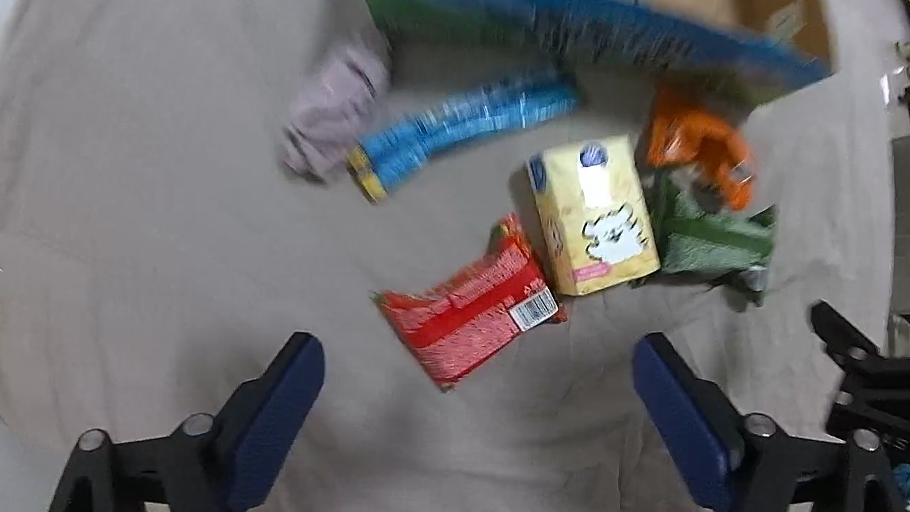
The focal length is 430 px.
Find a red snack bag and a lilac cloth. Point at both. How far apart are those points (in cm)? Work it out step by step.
Red snack bag: at (498, 297), depth ≈ 24.9 cm
Lilac cloth: at (325, 119), depth ≈ 25.5 cm
Difference in the image plane ≈ 15.5 cm
Depth difference = 25.5 − 24.9 = 0.6 cm
Straight-line distance = √(difference in the image plane² + depth difference²) = √(15.5² + 0.6²) = 15.5 cm
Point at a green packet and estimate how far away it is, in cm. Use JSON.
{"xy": [724, 247], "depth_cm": 24.9}
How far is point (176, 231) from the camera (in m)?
0.259
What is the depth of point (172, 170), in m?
0.263
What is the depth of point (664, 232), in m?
0.251
